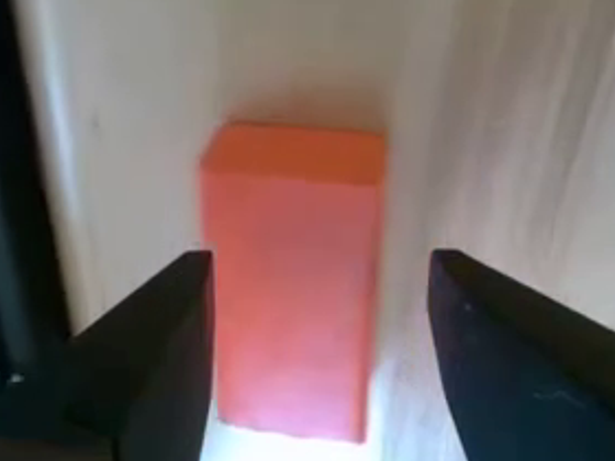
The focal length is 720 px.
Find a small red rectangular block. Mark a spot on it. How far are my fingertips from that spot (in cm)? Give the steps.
Where the fingertips would meet: pixel (335, 285), depth ~ 10.9 cm
Small red rectangular block: pixel (293, 181), depth ~ 10.5 cm
Ahead = object depth - fingertip depth = 10.5 - 10.9 = -0.4 cm
Right of the fingertips ~ -0.7 cm
Down from the fingertips ~ -1.6 cm
Total distance = sqrt(ahead**2 + right**2 + down**2) = sqrt((-0.4)**2 + (-0.7)**2 + (-1.6)**2) = 1.8 cm
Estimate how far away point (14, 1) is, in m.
0.121
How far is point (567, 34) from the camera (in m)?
0.099
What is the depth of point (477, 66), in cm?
10.5
